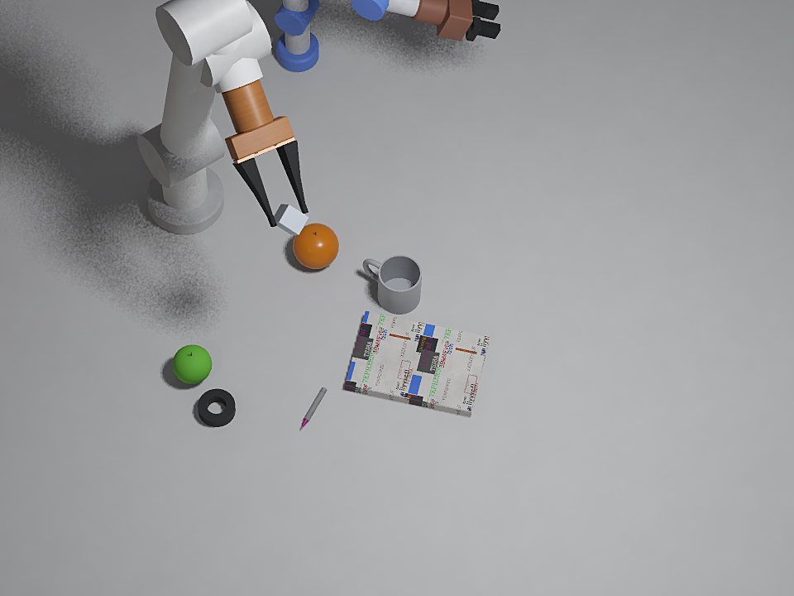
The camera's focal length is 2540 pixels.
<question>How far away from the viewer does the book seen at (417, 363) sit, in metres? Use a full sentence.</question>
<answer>The range from the camera to the book seen at (417, 363) is 4.23 m.</answer>
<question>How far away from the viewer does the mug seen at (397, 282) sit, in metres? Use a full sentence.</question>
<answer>The range from the camera to the mug seen at (397, 282) is 4.33 m.</answer>
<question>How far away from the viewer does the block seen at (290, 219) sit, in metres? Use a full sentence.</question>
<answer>The range from the camera to the block seen at (290, 219) is 3.95 m.</answer>
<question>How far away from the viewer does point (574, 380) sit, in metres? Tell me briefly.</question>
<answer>The range from the camera to point (574, 380) is 4.25 m.</answer>
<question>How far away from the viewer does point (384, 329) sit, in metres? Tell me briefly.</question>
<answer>The range from the camera to point (384, 329) is 4.27 m.</answer>
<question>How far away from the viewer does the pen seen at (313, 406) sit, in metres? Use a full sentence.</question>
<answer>The range from the camera to the pen seen at (313, 406) is 4.20 m.</answer>
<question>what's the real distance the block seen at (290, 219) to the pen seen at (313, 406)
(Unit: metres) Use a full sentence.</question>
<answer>As the crow flies, the block seen at (290, 219) to the pen seen at (313, 406) is 0.39 m.</answer>
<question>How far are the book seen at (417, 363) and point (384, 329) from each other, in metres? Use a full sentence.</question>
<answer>The actual distance between the book seen at (417, 363) and point (384, 329) is close to 0.09 m.</answer>
